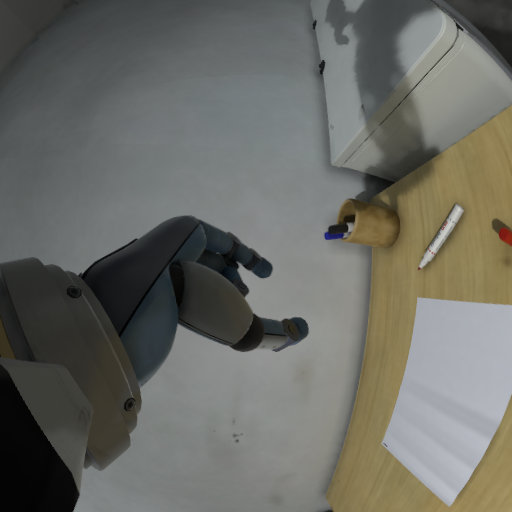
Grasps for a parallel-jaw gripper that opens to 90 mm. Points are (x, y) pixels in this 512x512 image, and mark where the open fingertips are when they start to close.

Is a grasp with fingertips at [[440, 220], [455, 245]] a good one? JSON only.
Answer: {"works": true}

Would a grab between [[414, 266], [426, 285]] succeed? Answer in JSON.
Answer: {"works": false, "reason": "slips"}

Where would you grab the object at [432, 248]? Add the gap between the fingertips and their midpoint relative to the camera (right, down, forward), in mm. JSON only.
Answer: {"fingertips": [[433, 233], [449, 250]], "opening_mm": 46, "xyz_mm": [286, -22, 276]}

